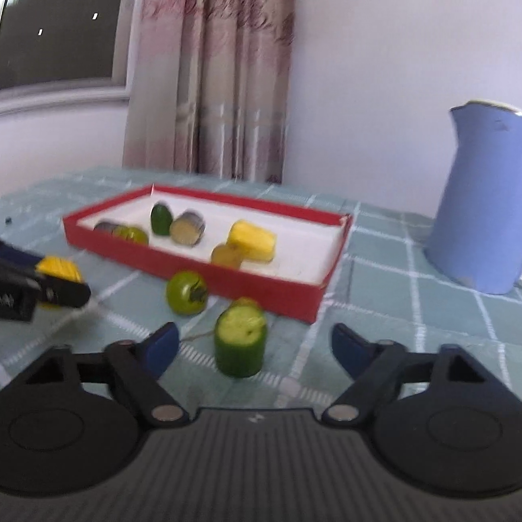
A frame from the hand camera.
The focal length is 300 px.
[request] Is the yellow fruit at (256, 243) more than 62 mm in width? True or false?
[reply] False.
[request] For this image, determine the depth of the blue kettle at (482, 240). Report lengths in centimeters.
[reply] Roughly 28.0 cm.
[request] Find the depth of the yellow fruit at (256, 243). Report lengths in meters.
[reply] It's 0.295 m away.
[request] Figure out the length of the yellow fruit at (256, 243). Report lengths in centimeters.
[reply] 4.9 cm or so.
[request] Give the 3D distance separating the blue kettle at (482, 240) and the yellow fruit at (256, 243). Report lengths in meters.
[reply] Looks like 0.269 m.
